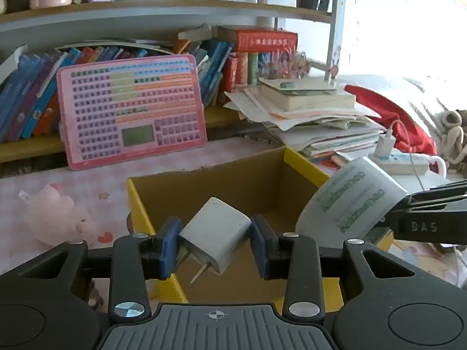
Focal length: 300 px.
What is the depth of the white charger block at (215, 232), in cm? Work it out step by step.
True size: about 3.0 cm
Edge pixels: (196, 260), (233, 208)
Size in the image = sqrt((233 - 196)^2 + (260 - 208)^2) = 64 px
Depth = focal length * true size / size in the image = 300 * 3.0 / 64 = 14.1 cm
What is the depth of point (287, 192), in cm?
45.6
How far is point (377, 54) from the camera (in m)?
1.33
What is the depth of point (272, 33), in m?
0.82
